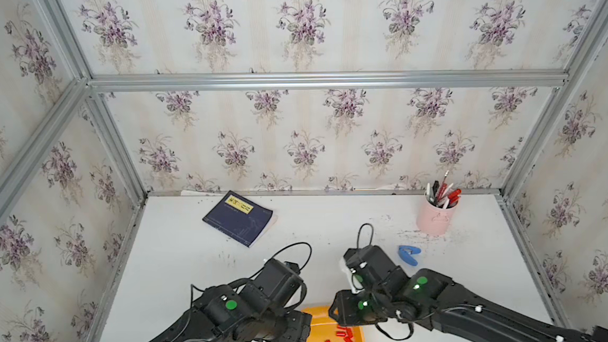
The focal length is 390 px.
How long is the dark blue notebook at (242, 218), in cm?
18.1
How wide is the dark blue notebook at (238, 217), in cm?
12.8
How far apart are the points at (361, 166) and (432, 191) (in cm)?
23.3
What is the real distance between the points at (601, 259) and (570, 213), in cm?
14.8
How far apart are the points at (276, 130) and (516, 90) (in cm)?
65.1
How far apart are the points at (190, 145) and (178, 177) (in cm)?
13.3
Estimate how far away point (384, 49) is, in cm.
93.9
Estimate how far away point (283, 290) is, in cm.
59.3
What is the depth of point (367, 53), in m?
0.948
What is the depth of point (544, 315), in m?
0.962
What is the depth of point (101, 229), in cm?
106.3
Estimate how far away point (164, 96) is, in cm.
101.4
